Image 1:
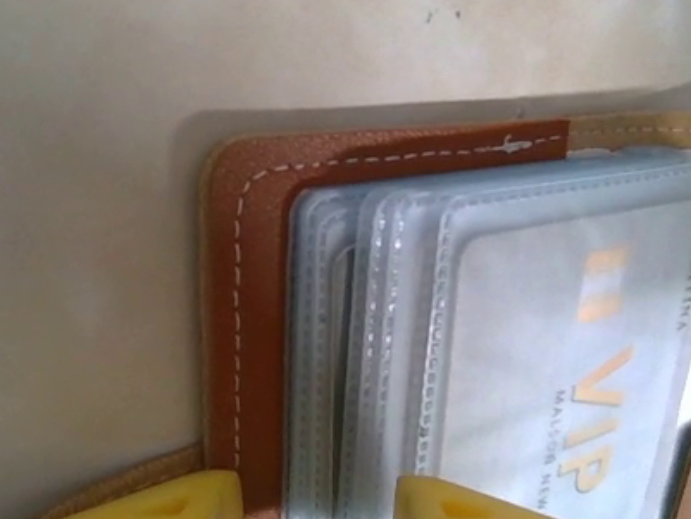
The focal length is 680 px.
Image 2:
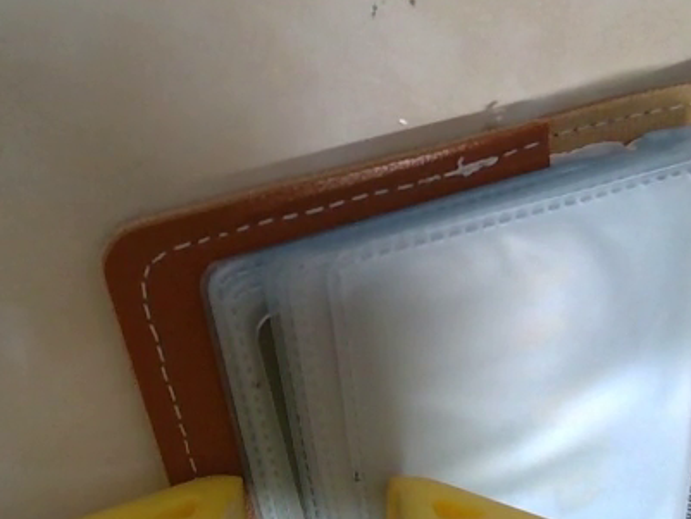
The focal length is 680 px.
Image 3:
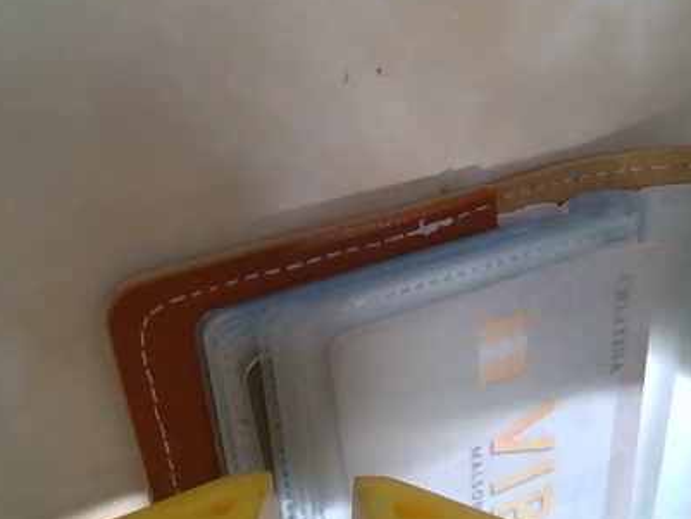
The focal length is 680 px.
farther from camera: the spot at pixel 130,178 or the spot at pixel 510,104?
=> The spot at pixel 510,104 is farther.
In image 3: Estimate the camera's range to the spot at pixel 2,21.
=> Somewhere near 6.8 centimeters.
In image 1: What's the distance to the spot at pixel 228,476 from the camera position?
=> The camera is 8.7 centimeters from the spot at pixel 228,476.
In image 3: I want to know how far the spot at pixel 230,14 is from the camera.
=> Around 7.8 centimeters.
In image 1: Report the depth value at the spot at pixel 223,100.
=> Estimated at 7.7 centimeters.
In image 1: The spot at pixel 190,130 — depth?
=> Depth: 7.6 centimeters.
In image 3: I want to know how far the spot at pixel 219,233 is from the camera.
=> The camera is 8.7 centimeters from the spot at pixel 219,233.
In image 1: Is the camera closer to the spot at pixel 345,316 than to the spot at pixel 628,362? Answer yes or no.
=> yes
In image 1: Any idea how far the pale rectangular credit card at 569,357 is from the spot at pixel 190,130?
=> It comes to 6.4 centimeters.
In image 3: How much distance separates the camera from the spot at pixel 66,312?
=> Depth: 8.2 centimeters.
